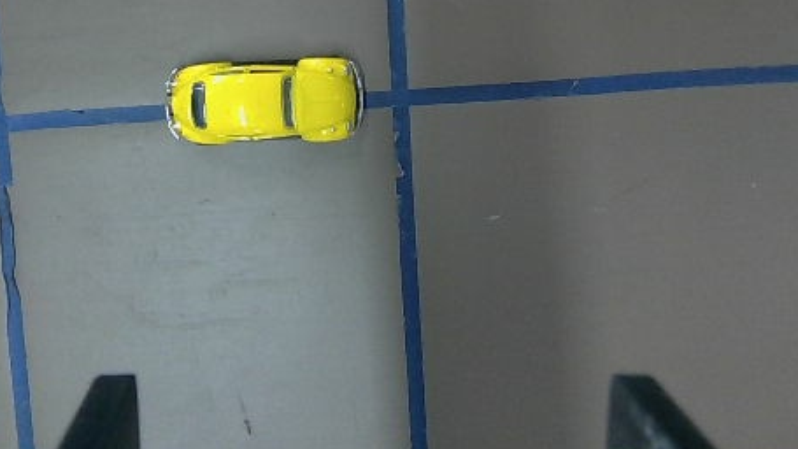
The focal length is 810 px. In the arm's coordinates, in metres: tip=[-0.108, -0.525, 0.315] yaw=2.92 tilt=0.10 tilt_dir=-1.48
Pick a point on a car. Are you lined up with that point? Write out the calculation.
Car: at (306, 99)
Going straight down, the gripper lands at: (347, 192)
Offset right in the picture ≈ -0.022 m
Offset up in the picture ≈ 0.057 m
Picture right, in the arm's axes = (cos(yaw), sin(yaw)) = (cos(2.92), sin(2.92)) = (-0.976, 0.220)
Picture up, in the arm's axes = (-sin(yaw), cos(yaw)) = (-0.220, -0.976)
Move = offset right · picture right + offset up · picture up = -0.022 · (-0.976, 0.220) + 0.057 · (-0.220, -0.976) = (0.009, -0.060) m
New position = tip + move = (-0.108, -0.525) + (0.009, -0.060) = (-0.099, -0.585) m
Distance to move = √(0.009² + (-0.060)²) = 0.061 m
Lined up (within 0.02 m)? 0.061 ≥ 0.02, so no
